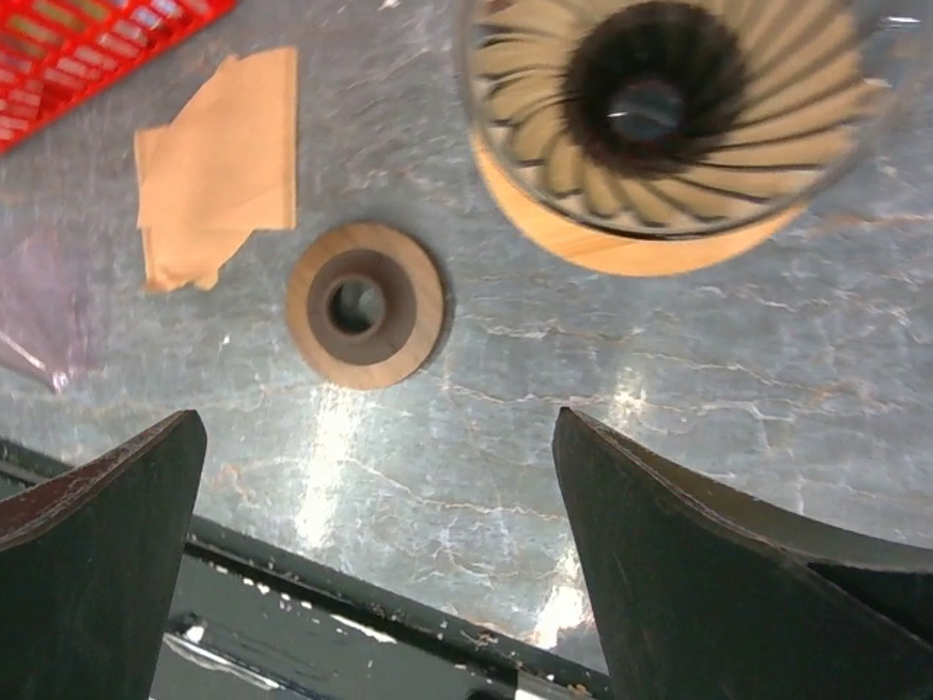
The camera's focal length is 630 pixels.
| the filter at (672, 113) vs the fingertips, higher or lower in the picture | higher |
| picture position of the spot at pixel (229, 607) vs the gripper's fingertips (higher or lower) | lower |
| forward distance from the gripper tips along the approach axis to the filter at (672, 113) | 120 millimetres |
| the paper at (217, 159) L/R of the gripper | left |
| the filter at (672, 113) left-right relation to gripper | right |
